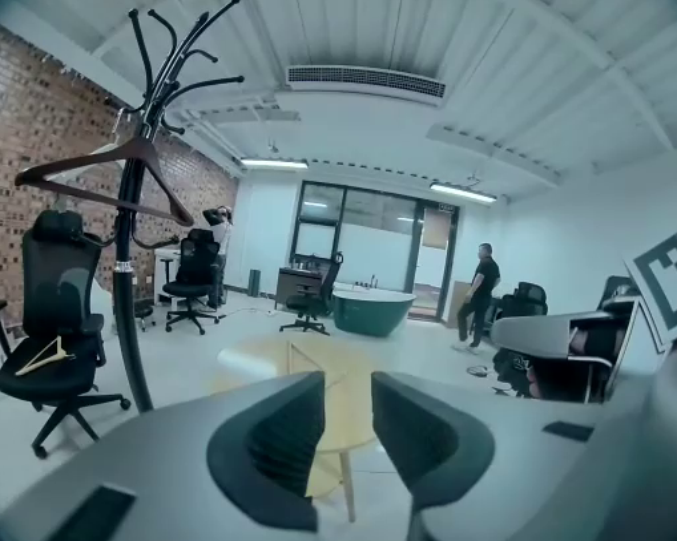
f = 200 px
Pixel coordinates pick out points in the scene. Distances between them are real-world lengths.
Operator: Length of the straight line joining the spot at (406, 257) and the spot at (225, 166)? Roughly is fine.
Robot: 5.0 m.
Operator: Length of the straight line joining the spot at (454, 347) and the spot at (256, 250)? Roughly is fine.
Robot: 5.0 m.
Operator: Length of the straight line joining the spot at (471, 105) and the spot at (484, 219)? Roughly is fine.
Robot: 3.4 m.
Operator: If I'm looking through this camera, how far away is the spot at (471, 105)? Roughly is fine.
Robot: 1.9 m.
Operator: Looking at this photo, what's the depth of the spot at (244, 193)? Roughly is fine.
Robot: 5.0 m.
